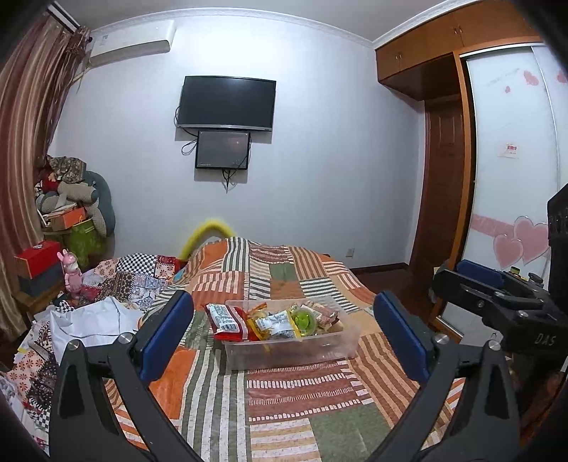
1. Quick one: the red packet or the surface at (304, 279), which is farther out from the camera?
That's the surface at (304, 279).
2. Along the viewing direction, how far away is the surface at (203, 224)?
It's roughly 1.64 m from the lens.
3. Locate the bed and estimate the distance from the camera (m).
(294, 401), 0.26 m
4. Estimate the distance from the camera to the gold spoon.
I can't tell, because I don't see any gold spoon.
